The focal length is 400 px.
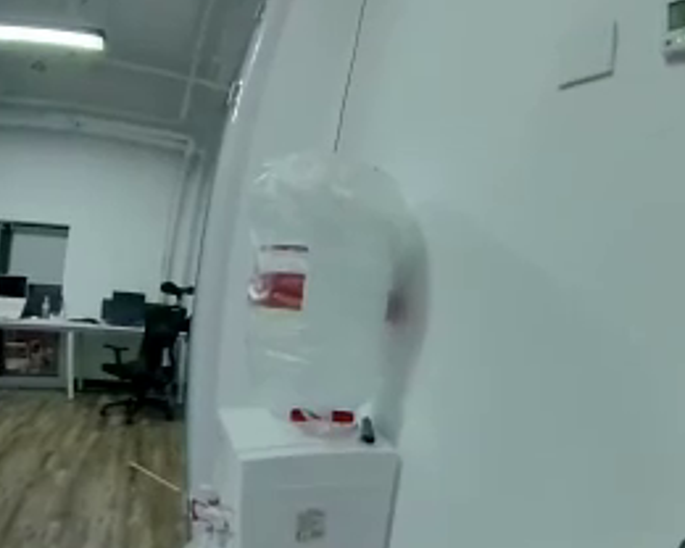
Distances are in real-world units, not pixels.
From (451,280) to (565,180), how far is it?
23.5 cm

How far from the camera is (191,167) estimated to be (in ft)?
14.872

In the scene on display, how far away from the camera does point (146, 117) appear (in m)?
4.290

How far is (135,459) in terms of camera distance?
2405 millimetres

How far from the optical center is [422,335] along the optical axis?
0.671 meters

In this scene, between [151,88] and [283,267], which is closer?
[283,267]

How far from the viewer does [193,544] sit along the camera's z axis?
0.914m

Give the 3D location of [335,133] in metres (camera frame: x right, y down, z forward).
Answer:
(-0.027, -0.425, 1.271)

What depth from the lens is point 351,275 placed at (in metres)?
0.661

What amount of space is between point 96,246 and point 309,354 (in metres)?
4.300

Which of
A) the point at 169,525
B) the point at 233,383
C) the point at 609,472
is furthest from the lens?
the point at 169,525

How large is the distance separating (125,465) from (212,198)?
198.0cm

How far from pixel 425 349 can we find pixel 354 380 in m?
0.133

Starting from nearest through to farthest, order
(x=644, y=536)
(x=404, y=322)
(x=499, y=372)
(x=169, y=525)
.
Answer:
(x=644, y=536) → (x=499, y=372) → (x=404, y=322) → (x=169, y=525)

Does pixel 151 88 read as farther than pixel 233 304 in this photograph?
Yes

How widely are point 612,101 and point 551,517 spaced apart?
1.696ft

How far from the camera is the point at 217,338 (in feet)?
3.929

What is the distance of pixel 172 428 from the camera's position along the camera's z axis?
314.8 cm

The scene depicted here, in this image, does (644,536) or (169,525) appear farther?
(169,525)

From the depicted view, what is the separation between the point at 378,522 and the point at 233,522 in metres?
0.258

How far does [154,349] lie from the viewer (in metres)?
3.297

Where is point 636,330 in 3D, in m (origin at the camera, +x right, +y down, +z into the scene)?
(0.294, 0.039, 0.337)

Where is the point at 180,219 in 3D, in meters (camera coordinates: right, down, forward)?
(-1.709, -0.619, 4.447)
